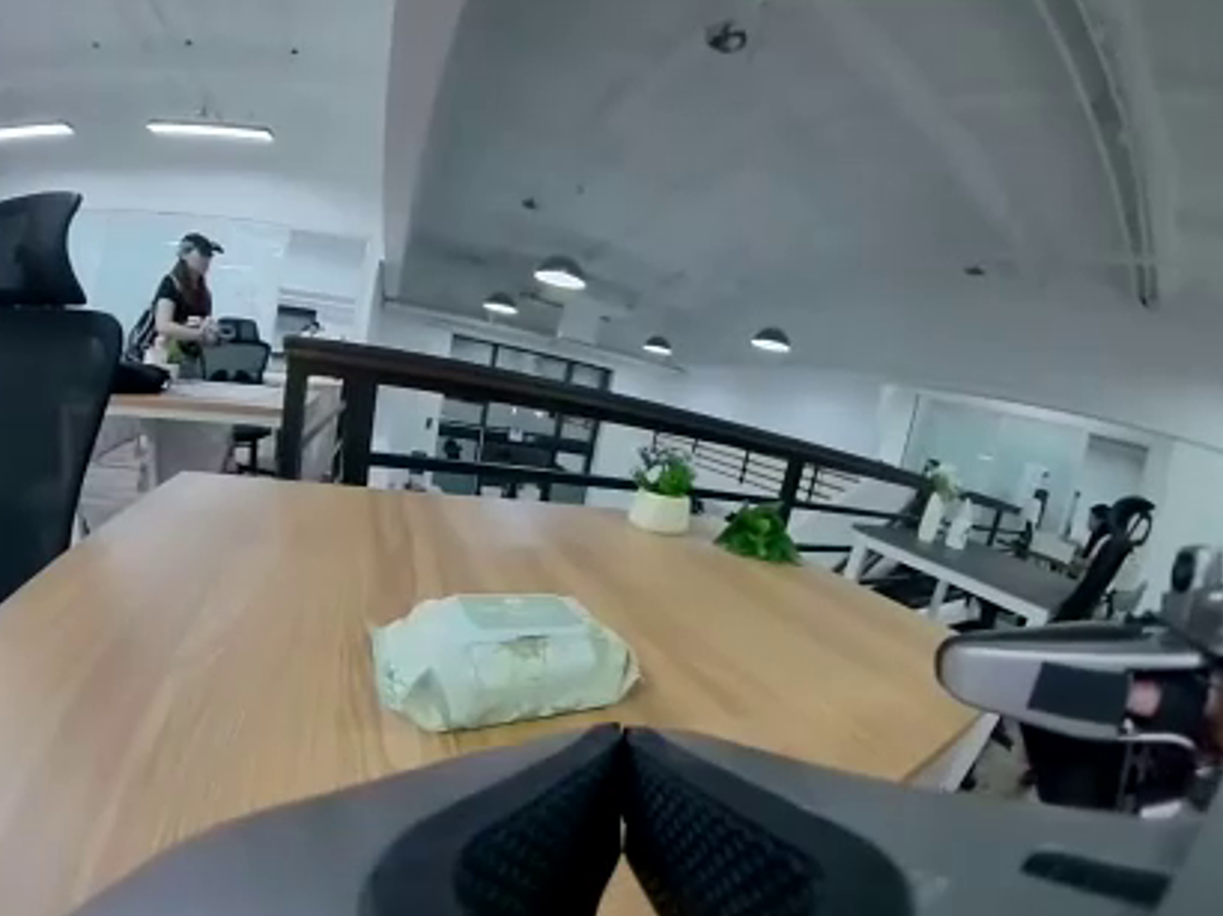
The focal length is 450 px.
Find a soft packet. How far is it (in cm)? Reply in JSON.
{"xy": [505, 657], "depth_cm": 27.8}
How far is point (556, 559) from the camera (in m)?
0.63
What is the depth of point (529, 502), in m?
0.91
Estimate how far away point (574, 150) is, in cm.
338.9
